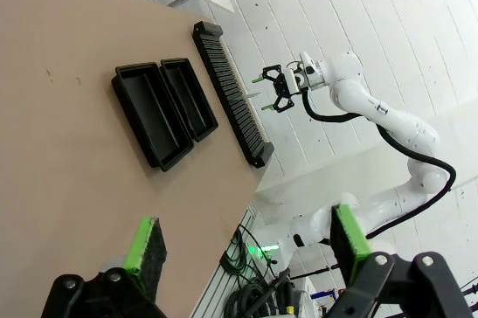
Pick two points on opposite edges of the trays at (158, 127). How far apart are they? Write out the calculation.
Physical span ≈ 19.1 cm
Endpoints: (130, 65), (175, 163)
Apparent span = √((175 - 130)² + (163 - 65)²) = 108 px
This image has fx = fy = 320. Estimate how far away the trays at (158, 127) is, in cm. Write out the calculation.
Distance = focal length × physical span / apparent span = 320 × 19.1 / 108 = 56.6 cm
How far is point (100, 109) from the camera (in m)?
0.443
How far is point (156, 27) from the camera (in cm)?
72.0
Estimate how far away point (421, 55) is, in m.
1.806
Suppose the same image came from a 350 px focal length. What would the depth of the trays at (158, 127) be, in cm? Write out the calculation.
Distance = focal length × physical span / apparent span = 350 × 19.1 / 108 = 61.9 cm
